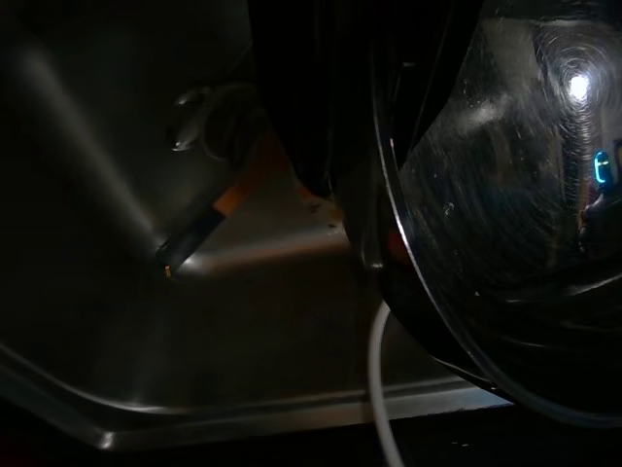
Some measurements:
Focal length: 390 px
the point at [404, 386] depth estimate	33 centimetres
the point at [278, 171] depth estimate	38 centimetres
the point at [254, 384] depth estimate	36 centimetres
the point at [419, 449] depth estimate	35 centimetres
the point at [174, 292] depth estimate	43 centimetres
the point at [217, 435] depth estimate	36 centimetres
